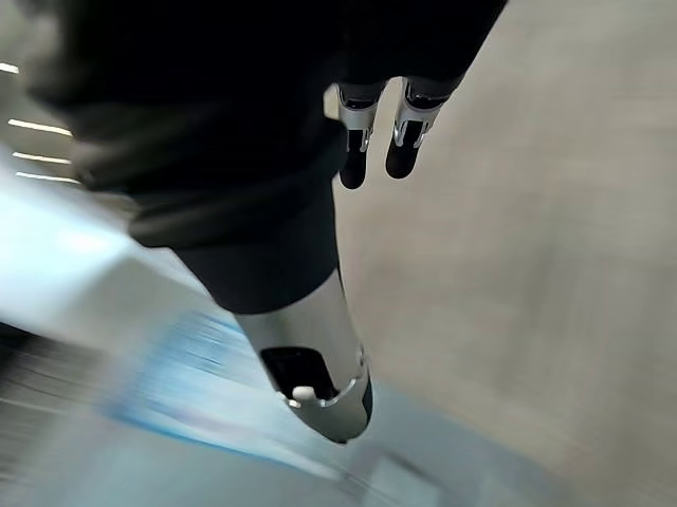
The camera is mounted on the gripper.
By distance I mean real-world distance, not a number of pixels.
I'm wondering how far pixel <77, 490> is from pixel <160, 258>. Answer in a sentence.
That's roughly 11.6cm.

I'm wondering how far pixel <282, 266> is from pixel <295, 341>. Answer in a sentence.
That's roughly 2.3cm.

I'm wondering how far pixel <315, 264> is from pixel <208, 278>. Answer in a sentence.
That's roughly 2.3cm.

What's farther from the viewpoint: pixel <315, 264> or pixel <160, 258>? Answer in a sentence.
Pixel <160, 258> sits farther back.

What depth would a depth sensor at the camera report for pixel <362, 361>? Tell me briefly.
10.4cm, roughly.

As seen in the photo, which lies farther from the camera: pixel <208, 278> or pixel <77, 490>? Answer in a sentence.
Pixel <77, 490>, it's more distant.

